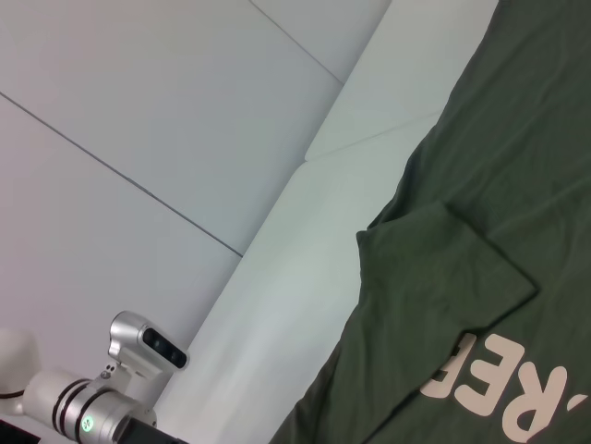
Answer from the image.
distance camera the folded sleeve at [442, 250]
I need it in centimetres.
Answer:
Roughly 47.8 cm.
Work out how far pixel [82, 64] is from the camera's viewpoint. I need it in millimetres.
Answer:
Maybe 894 mm.
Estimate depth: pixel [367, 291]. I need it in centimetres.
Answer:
Maybe 53.1 cm.
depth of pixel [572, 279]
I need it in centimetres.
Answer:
That's 36.1 cm.
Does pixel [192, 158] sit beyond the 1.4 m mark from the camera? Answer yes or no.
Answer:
No.
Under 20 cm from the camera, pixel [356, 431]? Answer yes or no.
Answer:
No.
